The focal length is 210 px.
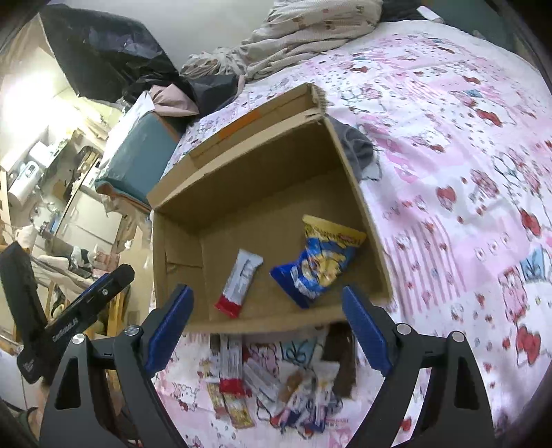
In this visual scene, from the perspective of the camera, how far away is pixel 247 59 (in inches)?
31.11

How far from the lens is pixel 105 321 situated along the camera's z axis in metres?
1.284

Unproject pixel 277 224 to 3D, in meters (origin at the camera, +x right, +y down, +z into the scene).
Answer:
(0.014, -0.007, 0.303)

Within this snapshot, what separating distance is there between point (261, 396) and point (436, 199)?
0.329m

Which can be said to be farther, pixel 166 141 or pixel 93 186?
pixel 93 186

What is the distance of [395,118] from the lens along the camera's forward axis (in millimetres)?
281

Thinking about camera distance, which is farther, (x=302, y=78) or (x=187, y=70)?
(x=187, y=70)

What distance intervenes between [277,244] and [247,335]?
0.139m

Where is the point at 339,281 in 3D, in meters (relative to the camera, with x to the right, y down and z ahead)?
(0.085, 0.062, 0.237)

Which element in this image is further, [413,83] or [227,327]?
[413,83]

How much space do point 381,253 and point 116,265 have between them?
8.326 ft

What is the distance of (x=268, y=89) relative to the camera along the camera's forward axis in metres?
0.652

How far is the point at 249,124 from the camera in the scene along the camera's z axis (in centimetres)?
37.0

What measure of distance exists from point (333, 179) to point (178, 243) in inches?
10.13

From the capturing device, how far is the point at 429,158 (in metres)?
0.221

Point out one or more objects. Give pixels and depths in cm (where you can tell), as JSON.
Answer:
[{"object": "whole bag", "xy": [321, 262], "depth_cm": 22.7}, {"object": "bed", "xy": [465, 154]}]

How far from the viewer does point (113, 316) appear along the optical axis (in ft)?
3.908

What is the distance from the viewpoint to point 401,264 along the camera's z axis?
0.207 metres
